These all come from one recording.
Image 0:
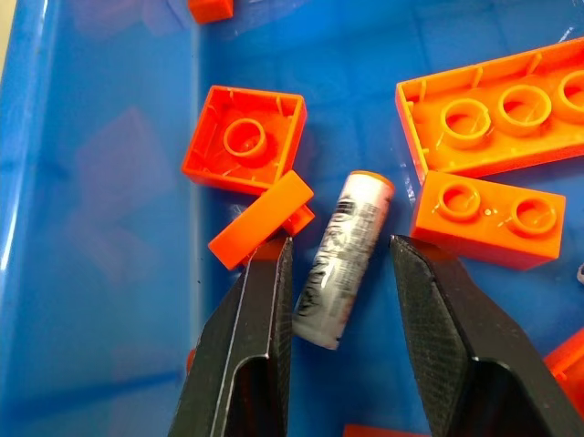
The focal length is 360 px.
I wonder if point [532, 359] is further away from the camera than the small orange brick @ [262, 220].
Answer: No
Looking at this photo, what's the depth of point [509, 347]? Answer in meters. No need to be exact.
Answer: 0.06
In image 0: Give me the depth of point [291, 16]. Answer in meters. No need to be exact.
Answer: 0.14
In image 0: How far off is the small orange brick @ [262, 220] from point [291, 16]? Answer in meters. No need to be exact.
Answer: 0.09
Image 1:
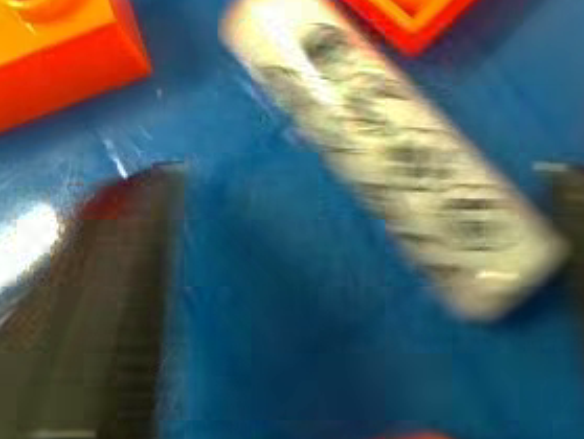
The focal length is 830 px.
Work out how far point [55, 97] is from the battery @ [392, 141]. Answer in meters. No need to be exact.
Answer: 0.05
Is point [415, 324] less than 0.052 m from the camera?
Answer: No
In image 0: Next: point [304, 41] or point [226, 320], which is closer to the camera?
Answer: point [226, 320]
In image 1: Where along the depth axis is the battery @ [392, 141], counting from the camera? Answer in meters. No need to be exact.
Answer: 0.10
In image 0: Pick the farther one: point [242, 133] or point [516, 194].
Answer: point [242, 133]
